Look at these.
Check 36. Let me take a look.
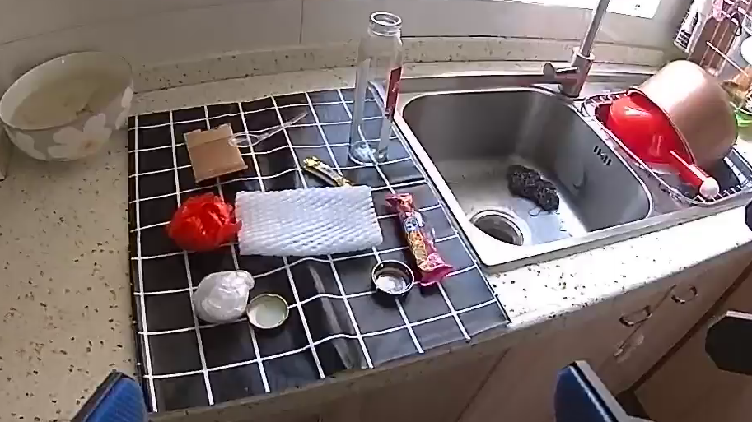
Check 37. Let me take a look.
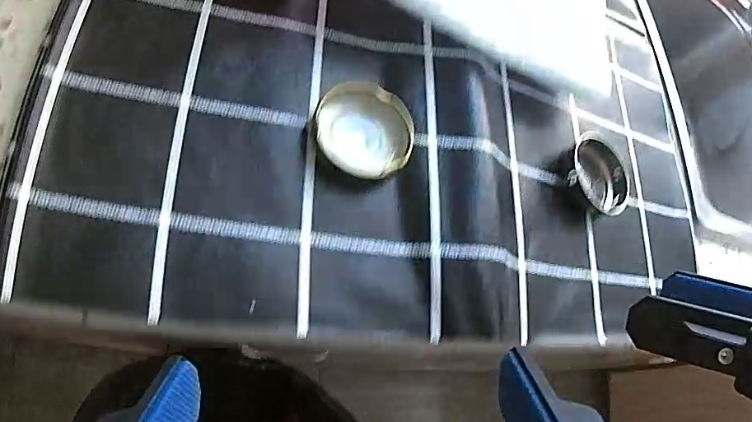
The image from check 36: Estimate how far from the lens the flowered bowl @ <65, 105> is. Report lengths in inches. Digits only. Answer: 24.6
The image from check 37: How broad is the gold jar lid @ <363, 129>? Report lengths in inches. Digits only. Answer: 1.7
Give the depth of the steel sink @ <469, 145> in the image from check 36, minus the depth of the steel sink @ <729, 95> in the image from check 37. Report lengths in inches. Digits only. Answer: 14.5
